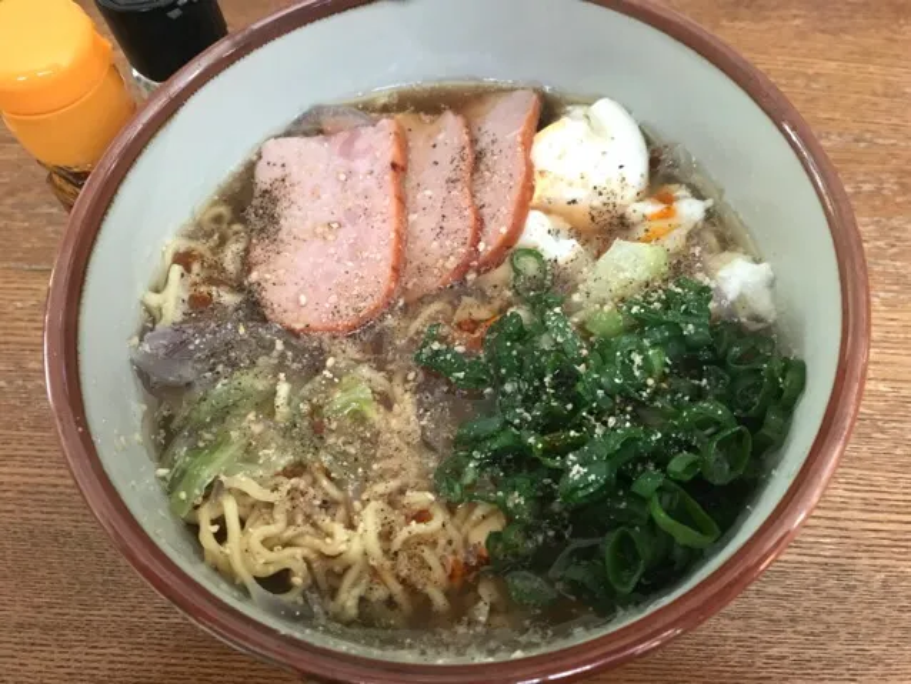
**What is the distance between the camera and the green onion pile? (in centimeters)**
~26.7 cm

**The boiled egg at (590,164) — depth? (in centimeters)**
~32.0 cm

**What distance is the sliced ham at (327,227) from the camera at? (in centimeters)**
~31.9 cm

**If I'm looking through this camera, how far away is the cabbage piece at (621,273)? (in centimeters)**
~30.4 cm

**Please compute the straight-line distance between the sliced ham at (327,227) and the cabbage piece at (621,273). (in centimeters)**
~7.0 cm

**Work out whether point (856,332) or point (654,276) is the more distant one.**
point (654,276)

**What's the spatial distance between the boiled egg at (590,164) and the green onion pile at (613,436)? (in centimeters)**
~8.0 cm

